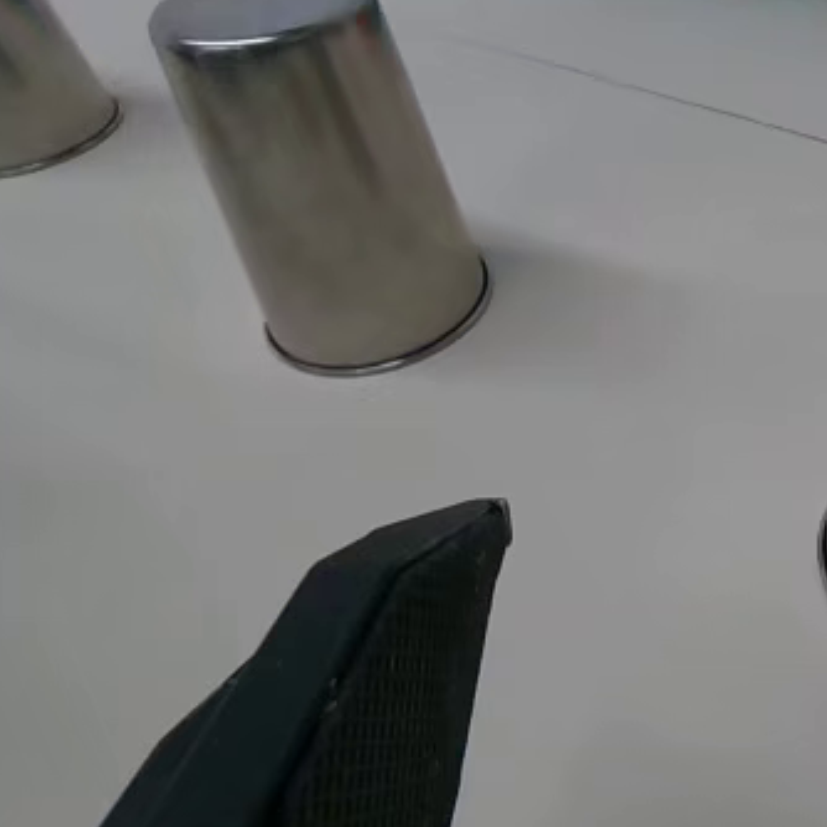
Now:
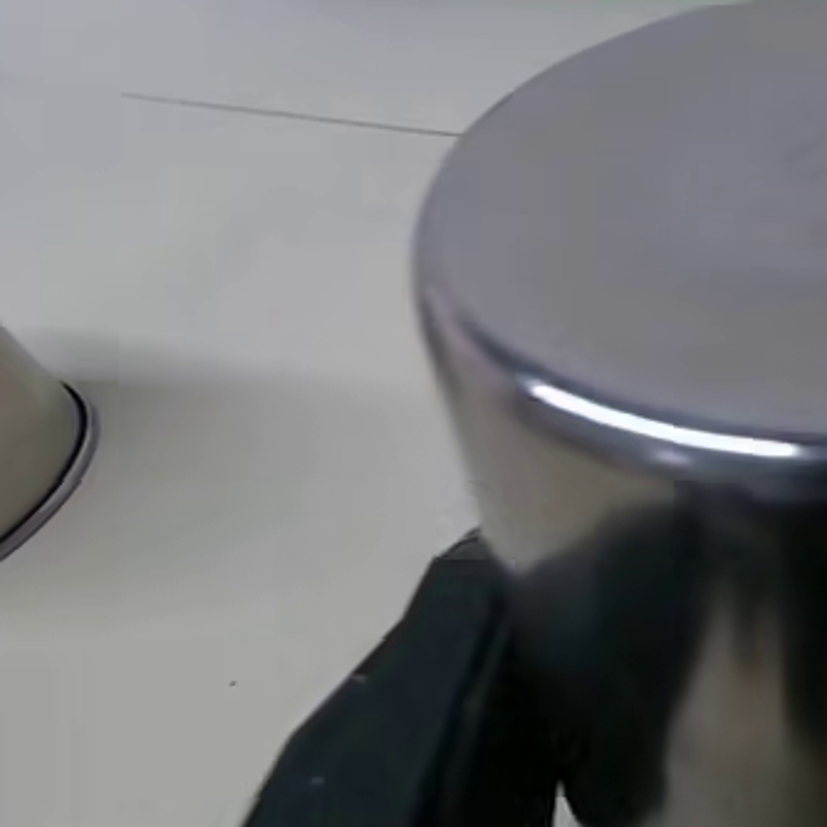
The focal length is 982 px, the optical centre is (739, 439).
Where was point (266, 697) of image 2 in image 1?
[622, 451]
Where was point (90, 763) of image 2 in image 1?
[522, 470]
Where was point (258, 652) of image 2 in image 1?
[614, 427]
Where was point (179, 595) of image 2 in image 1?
[561, 388]
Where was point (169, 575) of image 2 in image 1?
[553, 376]
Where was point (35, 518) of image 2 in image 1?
[463, 330]
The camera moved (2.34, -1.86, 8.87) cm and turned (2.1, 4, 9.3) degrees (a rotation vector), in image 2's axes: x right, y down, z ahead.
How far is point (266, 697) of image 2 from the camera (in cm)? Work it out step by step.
Same point in image 1: (622, 451)
Lens distortion: small
Corrected for the turn = (622, 451) rotated by (-2.1, -4, -9.3) degrees = (558, 512)
Disparity in x = 558 − 266 = 292 px
Pixels from centre = 558 − 739 = -181 px
Depth = (focal length × move right − pixels from centre × move ahead) / disparity = (982 × 2.34 − (-181) × 8.87) / 292 = (2297.88 − (-1605.47)) / 292 = 3903.35 / 292 = 13.4 cm
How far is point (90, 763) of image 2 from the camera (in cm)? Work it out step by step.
Same point in image 1: (522, 470)
Lens distortion: too large to triangulate
Depth ≈ 12.6 cm
